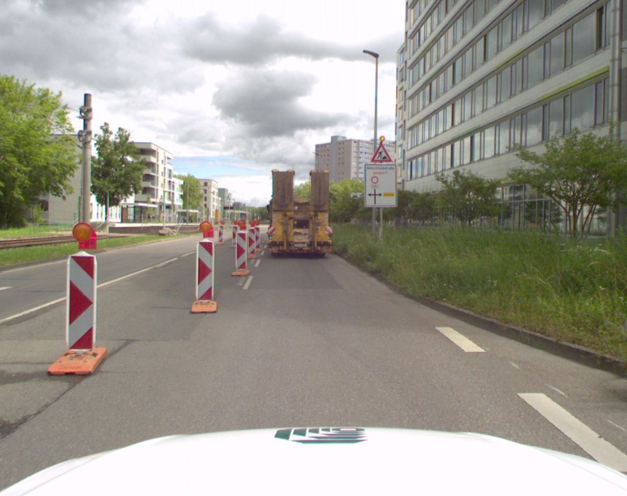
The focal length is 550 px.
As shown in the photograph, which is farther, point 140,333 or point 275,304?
point 275,304

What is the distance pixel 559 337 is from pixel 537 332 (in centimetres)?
34

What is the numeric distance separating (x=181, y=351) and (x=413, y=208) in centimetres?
2552

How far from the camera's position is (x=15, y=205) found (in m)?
67.0

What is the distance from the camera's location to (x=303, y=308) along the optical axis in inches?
375

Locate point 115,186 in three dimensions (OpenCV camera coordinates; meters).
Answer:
(-25.73, -8.06, 71.20)

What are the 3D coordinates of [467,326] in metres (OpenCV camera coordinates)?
(2.23, 1.11, 8.02)

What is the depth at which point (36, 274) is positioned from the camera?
49.6 feet

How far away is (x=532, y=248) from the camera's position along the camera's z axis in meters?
10.6

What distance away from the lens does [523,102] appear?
31246 millimetres

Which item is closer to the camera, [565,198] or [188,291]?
[188,291]

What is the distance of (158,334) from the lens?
24.2 feet

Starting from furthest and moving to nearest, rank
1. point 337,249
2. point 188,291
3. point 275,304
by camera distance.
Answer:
point 337,249 → point 188,291 → point 275,304

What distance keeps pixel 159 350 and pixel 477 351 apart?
371 centimetres

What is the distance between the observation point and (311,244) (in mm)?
21507

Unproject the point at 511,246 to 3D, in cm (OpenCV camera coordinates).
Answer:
(418, -5, 1157)

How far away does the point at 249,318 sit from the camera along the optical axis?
8.63 metres

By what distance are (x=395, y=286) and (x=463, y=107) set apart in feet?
111

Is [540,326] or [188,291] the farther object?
[188,291]

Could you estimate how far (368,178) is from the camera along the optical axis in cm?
2064

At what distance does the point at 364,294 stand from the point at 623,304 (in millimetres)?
5867

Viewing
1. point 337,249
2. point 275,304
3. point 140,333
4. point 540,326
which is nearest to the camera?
point 540,326

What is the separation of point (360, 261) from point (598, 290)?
36.6 ft
